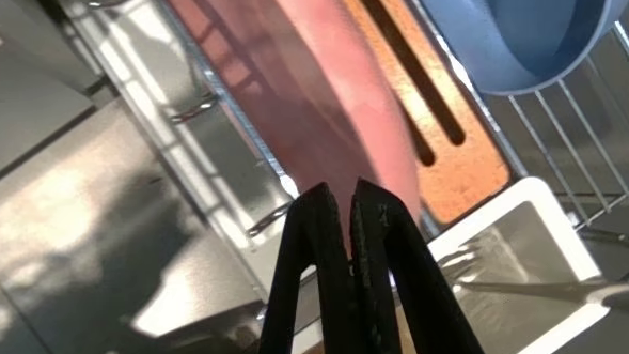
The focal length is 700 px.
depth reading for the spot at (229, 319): 897 mm
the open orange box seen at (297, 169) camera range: not visible
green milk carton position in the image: not in frame
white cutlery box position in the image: (530, 277)
